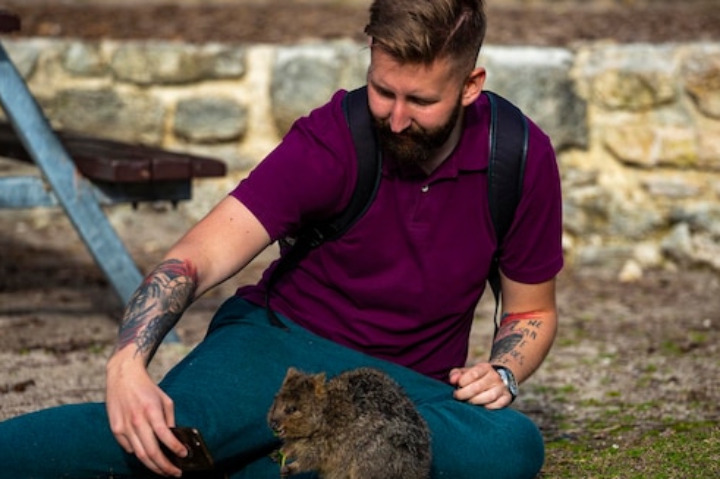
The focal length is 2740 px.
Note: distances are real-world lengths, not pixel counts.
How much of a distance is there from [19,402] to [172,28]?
7.47 meters

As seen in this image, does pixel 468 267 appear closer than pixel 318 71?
Yes

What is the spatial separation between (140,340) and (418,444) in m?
0.80

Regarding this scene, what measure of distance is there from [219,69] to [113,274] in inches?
175

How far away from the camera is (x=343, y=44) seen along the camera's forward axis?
16.1m

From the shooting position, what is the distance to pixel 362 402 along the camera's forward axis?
732 centimetres

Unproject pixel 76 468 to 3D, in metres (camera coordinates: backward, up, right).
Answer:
(-7.40, -0.62, -0.76)

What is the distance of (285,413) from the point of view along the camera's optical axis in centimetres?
739

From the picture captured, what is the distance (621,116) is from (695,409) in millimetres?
5326

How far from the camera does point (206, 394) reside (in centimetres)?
764

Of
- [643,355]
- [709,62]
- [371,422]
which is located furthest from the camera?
[709,62]

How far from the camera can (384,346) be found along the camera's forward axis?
8.21m

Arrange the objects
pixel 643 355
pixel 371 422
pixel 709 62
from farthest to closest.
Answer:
pixel 709 62, pixel 643 355, pixel 371 422

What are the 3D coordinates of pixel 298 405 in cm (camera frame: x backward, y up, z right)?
(-739, -45, -17)

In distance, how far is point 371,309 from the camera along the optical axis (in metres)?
8.20

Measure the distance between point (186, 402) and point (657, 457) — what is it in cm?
191

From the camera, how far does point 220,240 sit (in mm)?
7711

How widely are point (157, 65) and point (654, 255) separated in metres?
3.11

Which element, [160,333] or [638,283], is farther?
[638,283]

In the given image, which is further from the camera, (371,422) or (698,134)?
(698,134)

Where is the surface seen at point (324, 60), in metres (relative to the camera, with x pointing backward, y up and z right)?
(-15.75, 1.03, -0.20)

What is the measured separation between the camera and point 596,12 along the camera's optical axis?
61.8 ft

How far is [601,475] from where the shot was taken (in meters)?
8.45
